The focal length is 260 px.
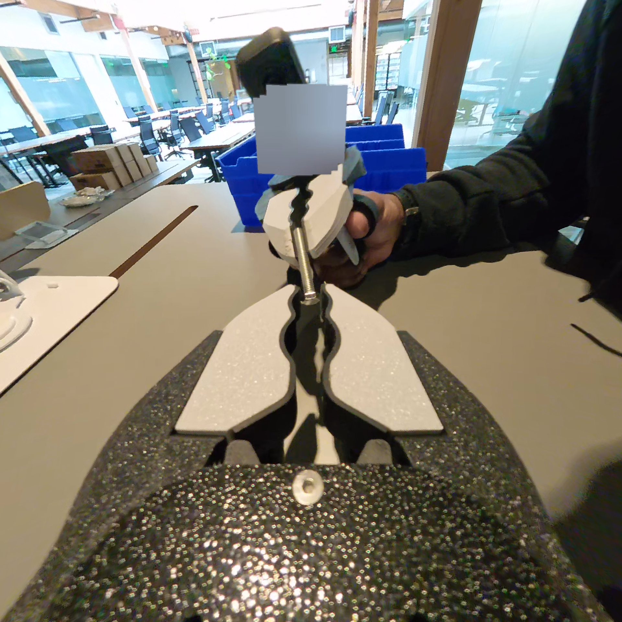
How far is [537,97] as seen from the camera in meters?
3.02

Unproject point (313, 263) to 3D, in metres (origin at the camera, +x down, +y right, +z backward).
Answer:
(-0.046, 0.003, -0.255)

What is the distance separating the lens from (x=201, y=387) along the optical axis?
74 millimetres

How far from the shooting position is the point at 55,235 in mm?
1482

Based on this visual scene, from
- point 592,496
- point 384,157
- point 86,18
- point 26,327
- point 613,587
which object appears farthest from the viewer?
point 86,18

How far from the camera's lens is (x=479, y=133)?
3.67 meters

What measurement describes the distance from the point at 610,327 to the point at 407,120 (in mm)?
4897

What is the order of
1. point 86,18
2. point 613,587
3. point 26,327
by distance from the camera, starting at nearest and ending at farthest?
point 613,587 → point 26,327 → point 86,18

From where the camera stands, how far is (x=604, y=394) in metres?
0.18

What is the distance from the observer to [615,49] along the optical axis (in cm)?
20.0

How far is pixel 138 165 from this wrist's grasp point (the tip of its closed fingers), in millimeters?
3028

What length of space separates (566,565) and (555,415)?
177mm

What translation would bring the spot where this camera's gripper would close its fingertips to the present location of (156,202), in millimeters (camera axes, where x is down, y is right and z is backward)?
(-224, -335, -422)

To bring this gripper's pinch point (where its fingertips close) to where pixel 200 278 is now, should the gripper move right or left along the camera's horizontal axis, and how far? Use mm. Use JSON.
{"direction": "left", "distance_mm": 139}

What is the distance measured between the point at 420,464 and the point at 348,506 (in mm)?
20

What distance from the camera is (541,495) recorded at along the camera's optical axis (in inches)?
5.60

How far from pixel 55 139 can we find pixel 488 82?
696.9cm

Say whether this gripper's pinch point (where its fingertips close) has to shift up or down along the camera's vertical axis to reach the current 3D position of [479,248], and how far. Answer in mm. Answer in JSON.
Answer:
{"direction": "up", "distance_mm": 67}

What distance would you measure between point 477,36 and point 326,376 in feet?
16.89

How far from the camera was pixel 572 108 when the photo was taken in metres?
0.26

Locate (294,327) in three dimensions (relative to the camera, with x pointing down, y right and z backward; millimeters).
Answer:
(7, -7, -105)

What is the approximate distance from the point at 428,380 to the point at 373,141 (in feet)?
1.74

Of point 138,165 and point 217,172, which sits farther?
point 217,172

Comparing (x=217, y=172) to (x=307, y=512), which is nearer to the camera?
(x=307, y=512)

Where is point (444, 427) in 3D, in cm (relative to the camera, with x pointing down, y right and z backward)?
(2.9, 3.4, -6.5)

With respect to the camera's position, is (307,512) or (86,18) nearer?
(307,512)

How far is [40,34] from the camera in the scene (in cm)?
470.2
